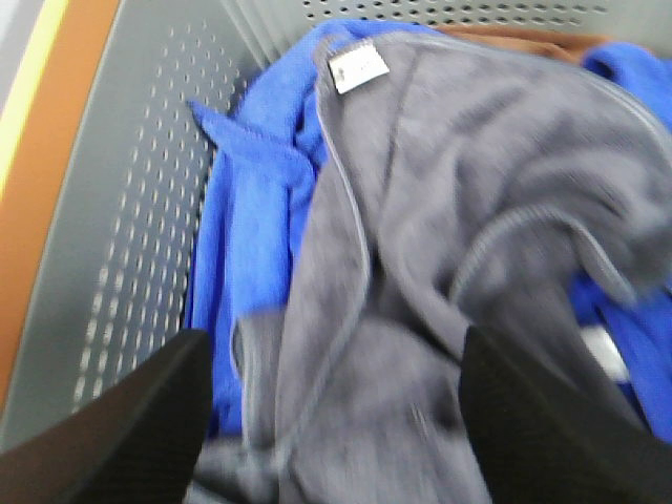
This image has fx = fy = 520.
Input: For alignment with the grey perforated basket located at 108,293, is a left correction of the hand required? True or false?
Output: True
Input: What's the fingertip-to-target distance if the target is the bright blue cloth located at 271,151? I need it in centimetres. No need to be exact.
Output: About 16 centimetres
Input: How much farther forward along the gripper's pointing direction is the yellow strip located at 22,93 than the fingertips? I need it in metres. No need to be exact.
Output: About 0.06 metres
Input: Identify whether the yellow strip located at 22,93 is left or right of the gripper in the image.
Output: Left
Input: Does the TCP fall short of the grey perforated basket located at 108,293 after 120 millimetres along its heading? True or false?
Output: False
